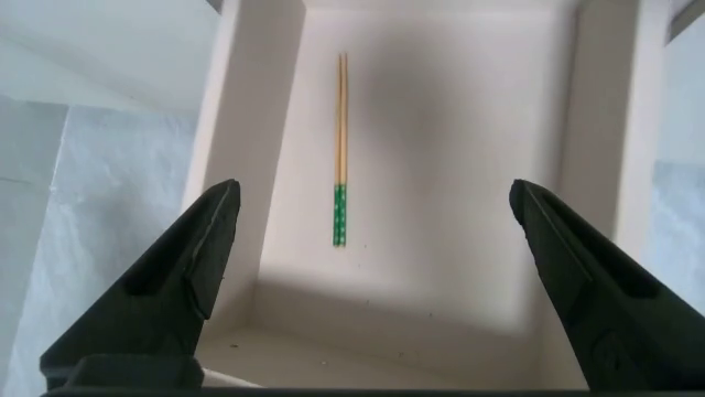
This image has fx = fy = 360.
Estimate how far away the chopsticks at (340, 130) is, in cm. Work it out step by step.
Physical span ~ 23.8 cm
Opposite edges: (339, 246), (342, 54)
Span in pixels = sqrt((342 - 339)**2 + (246 - 54)**2) = 192 px
Distance from the camera = focal length * physical span / span in pixels = 360 * 23.8 / 192 = 44.6 cm
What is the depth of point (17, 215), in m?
0.934
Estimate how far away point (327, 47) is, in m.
0.454
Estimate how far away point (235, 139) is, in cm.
38.7
